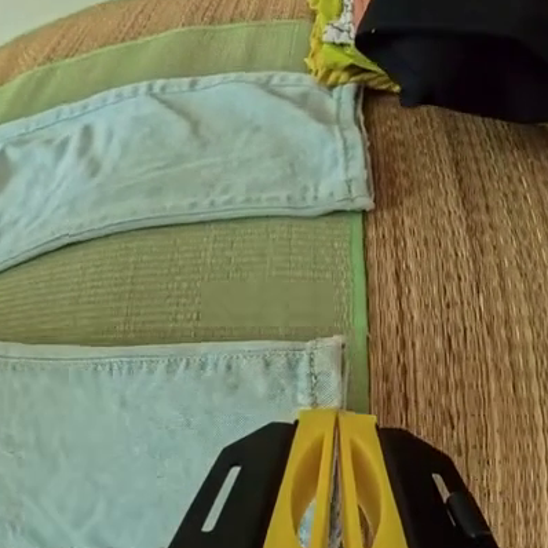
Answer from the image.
the point at (137,360) distance to camera (inches):
10.5
the point at (59,233) to the point at (137,360) straight line (inches):
6.4
the point at (80,212) ↔ the point at (358,241) distance (inches):
9.8
the point at (80,212) distance to camera (inches):
13.7
farther item, the point at (358,241) vs the point at (59,233):
point at (59,233)
